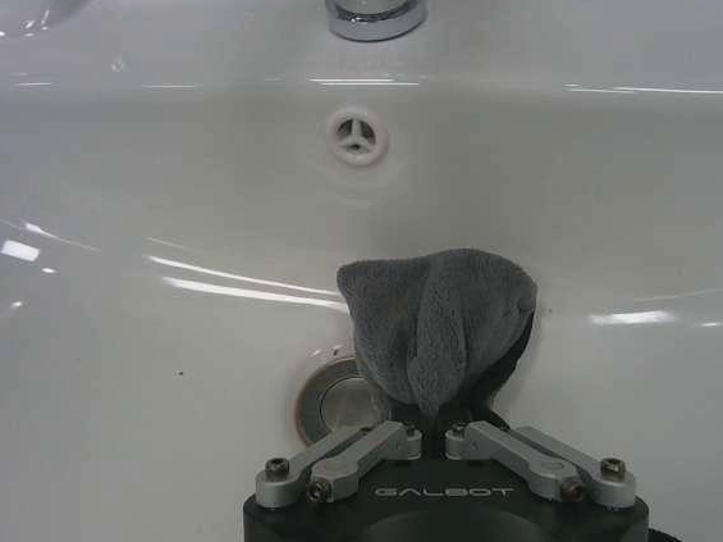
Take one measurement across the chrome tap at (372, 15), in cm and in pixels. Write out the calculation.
Actual span ≈ 4.6 cm
Edge pixels: (329, 15), (425, 15)
Span in the image = 425 - 329 = 96 px
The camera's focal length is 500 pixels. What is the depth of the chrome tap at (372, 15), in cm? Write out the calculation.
Depth = focal length · actual span / span in the image = 500 · 4.6 / 96 = 24.0 cm
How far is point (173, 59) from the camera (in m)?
0.249
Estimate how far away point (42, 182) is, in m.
0.271
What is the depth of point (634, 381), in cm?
24.7
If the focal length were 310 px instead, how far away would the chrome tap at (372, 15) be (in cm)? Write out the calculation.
Depth = focal length · actual span / span in the image = 310 · 4.6 / 96 = 14.9 cm
